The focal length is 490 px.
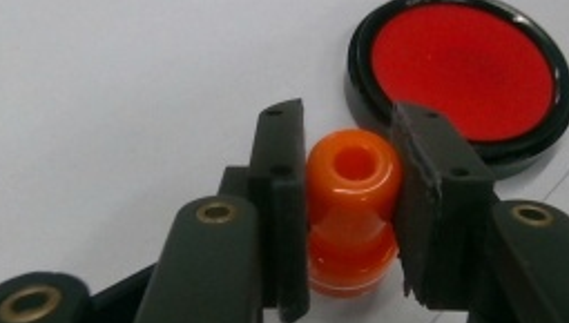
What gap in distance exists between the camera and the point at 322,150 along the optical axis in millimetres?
94

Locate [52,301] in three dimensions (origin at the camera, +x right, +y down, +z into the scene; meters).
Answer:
(-0.028, 0.017, 0.060)

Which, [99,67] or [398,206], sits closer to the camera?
[398,206]

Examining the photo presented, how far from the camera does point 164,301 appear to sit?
0.058 meters

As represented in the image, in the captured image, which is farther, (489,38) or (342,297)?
(489,38)

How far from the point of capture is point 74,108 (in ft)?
0.480

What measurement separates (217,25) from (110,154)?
59 millimetres

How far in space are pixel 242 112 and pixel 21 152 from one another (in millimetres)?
62

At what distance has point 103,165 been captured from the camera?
0.446ft

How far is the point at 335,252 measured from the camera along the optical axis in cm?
9.8

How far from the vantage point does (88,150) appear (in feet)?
0.455

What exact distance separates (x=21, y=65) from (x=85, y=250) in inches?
2.69

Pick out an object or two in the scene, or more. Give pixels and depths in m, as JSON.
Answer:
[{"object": "orange stamp", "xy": [351, 210], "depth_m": 0.090}]

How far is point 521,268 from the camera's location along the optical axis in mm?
62

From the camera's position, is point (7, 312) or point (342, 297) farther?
point (342, 297)

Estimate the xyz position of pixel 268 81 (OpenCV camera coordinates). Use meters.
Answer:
(-0.005, -0.025, 0.154)

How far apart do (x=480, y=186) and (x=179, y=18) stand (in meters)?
0.125

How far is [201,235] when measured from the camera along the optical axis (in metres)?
0.070
